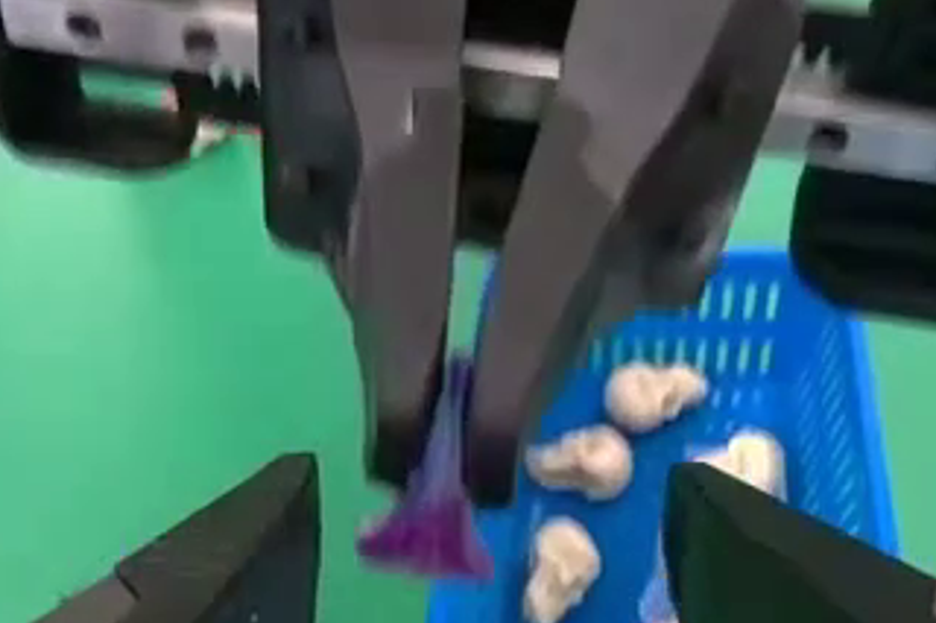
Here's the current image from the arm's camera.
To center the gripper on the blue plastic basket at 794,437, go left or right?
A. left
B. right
B.
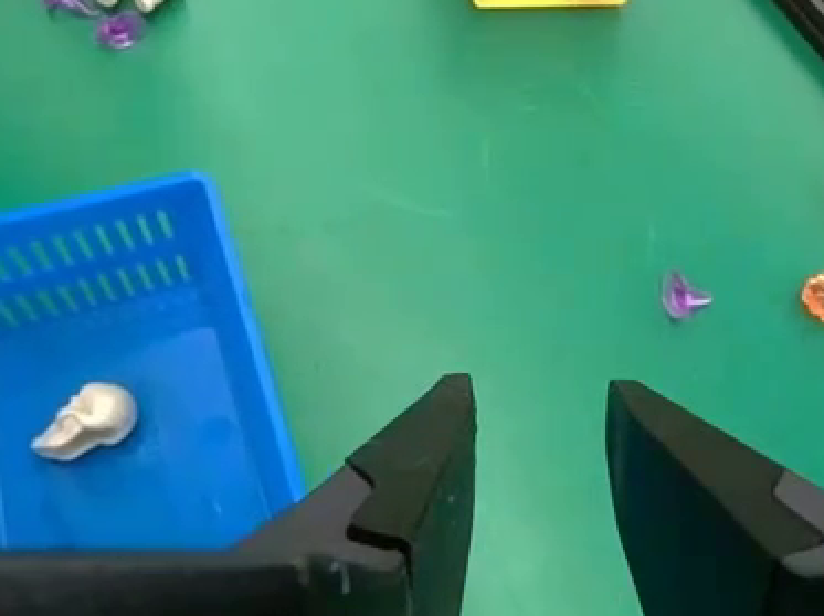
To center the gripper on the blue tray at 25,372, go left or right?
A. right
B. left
B.
